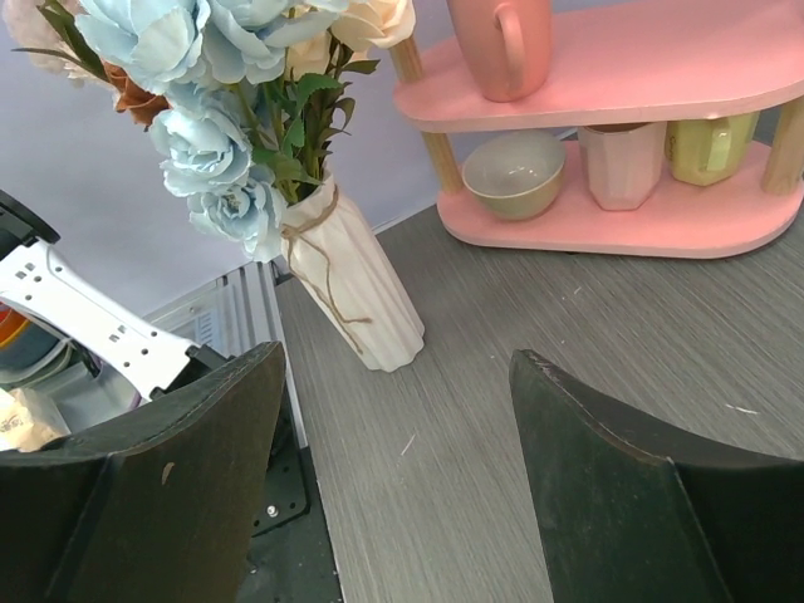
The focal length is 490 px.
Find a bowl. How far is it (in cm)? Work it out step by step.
Position in the image: (515, 170)
Edges: (484, 205), (553, 136)
Apparent size = √((553 - 484)² + (205 - 136)²) = 98 px
Actual size ≈ 11.5 cm
Distance = focal length × actual size / apparent size = 490 × 11.5 / 98 = 57.5 cm
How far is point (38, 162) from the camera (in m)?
0.585
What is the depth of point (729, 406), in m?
0.407
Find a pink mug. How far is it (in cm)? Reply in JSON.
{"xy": [504, 34], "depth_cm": 36.4}
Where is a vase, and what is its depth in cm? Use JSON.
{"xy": [333, 254], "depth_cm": 40.4}
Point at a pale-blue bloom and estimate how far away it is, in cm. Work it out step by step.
Position in the image: (205, 143)
Edges: (197, 112), (205, 191)
Apparent size = √((205 - 197)² + (191 - 112)²) = 79 px
Actual size ≈ 4.4 cm
Distance = focal length × actual size / apparent size = 490 × 4.4 / 79 = 27.3 cm
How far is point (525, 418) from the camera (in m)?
0.132
